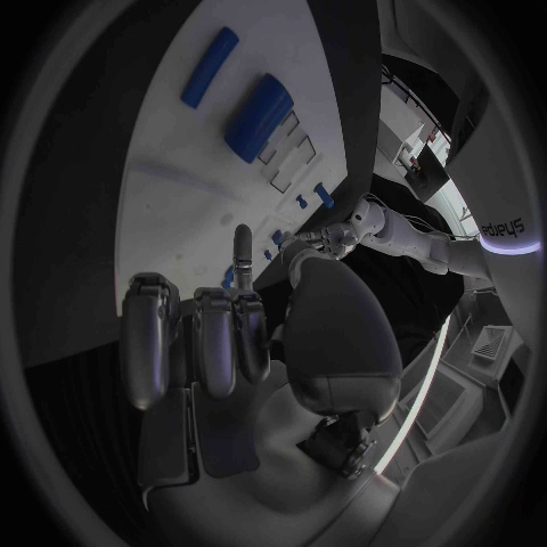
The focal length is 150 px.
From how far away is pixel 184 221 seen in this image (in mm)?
145

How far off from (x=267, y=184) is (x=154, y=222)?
0.149 meters

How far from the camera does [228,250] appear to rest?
25.4cm

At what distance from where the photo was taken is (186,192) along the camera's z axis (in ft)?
0.409

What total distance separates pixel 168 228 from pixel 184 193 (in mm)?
36

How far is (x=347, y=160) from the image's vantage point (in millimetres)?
269

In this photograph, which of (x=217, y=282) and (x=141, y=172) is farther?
(x=217, y=282)

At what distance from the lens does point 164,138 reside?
0.085 meters

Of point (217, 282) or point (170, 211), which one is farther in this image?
point (217, 282)

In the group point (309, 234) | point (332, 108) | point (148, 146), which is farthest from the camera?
point (309, 234)

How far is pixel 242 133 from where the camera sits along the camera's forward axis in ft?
0.340

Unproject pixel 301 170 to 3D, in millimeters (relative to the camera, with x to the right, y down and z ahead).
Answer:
(49, -129, 216)

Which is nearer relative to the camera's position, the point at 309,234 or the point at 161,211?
the point at 161,211

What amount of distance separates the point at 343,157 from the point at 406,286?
3.971 feet

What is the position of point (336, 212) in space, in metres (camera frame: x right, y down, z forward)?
(0.241, -0.175, 0.505)

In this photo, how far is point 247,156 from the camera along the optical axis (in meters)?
0.117

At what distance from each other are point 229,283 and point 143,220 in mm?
238

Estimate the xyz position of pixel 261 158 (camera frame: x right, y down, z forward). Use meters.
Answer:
(-0.009, -0.099, 0.149)

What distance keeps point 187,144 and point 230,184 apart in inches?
2.71

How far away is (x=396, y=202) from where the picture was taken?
38.88 inches

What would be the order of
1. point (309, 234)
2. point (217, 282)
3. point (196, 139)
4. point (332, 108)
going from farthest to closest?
point (309, 234), point (217, 282), point (332, 108), point (196, 139)

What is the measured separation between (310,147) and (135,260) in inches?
9.08

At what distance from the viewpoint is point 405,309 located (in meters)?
0.906
